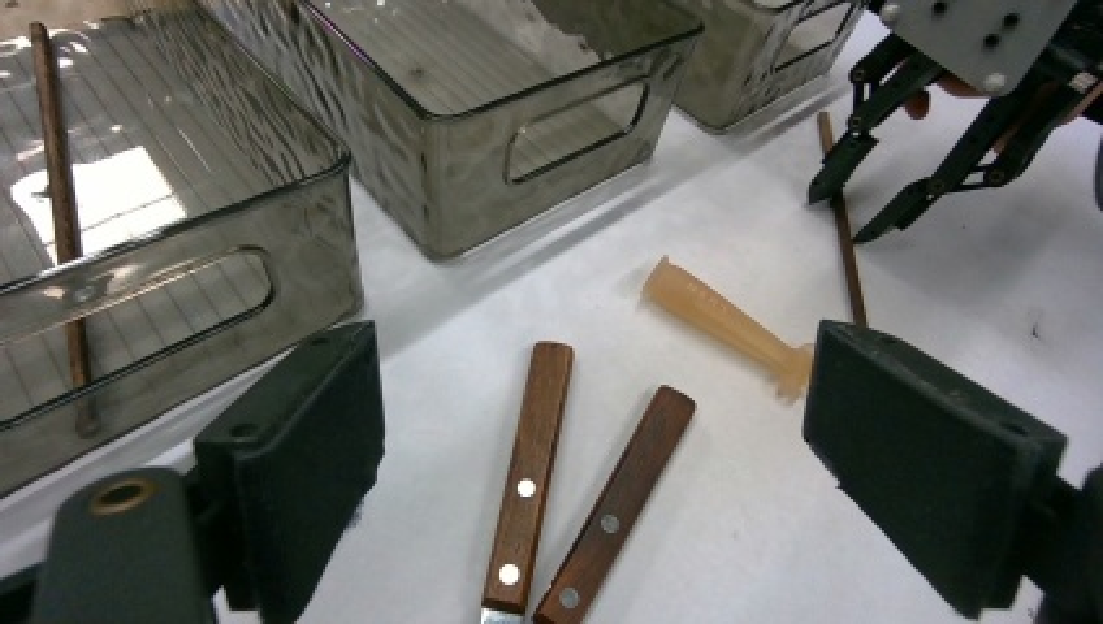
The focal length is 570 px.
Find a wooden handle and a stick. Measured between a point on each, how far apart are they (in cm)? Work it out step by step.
Wooden handle: at (552, 357), depth ≈ 22.0 cm
Stick: at (820, 118), depth ≈ 37.2 cm
Gap across the image ≈ 23.0 cm
Depth gap = 37.2 - 22.0 = 15.2 cm
Distance = √(gap across the image² + depth gap²) = √(23.0² + 15.2²) = 27.6 cm
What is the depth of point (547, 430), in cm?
20.2
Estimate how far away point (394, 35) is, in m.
0.353
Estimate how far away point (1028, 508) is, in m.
0.063
